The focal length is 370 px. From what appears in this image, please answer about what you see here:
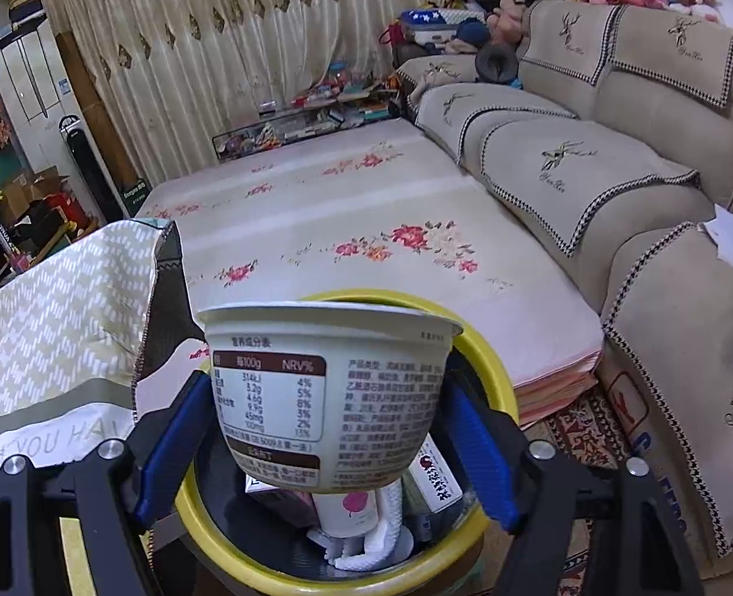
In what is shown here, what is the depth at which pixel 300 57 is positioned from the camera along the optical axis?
7.246 feet

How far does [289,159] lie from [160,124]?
1248 mm

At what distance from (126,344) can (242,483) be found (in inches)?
6.05

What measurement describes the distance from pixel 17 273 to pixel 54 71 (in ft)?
4.77

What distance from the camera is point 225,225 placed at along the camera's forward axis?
58.47 inches

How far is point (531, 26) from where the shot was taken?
1375 mm

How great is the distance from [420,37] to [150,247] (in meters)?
2.06

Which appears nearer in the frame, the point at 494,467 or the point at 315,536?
the point at 494,467

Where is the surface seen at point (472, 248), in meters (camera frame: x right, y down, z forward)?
(0.330, -0.149, 1.088)

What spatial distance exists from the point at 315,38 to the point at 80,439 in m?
2.77

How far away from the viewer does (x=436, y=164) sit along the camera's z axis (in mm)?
1570

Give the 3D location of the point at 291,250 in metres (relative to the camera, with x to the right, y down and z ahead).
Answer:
(-0.259, -0.165, 1.244)

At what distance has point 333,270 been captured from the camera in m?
1.13

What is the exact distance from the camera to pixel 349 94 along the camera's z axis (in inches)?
85.13

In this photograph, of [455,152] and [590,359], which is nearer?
[590,359]

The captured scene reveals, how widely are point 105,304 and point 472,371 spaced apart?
313 millimetres

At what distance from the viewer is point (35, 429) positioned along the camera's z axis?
0.17 metres

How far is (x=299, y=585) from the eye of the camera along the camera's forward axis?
14.4cm

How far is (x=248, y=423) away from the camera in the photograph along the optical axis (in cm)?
9.1

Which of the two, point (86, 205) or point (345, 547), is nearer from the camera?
point (345, 547)

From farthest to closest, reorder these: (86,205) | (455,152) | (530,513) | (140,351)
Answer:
(86,205) → (455,152) → (140,351) → (530,513)

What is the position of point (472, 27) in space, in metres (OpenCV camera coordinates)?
(0.659, -1.515, 1.588)

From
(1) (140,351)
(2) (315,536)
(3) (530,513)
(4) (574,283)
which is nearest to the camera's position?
(3) (530,513)
